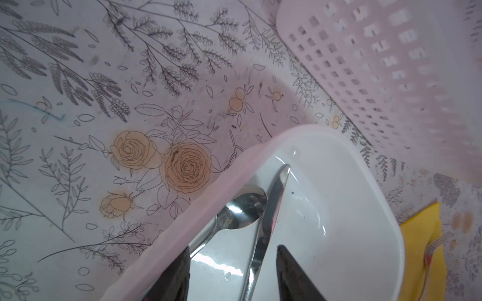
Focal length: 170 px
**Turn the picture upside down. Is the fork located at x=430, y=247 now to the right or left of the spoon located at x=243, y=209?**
Left

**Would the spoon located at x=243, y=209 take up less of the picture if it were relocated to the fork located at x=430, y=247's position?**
Yes

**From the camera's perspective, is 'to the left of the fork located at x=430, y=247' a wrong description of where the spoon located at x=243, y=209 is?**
No

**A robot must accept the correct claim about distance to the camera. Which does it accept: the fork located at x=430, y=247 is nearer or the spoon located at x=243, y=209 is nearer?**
The spoon is nearer

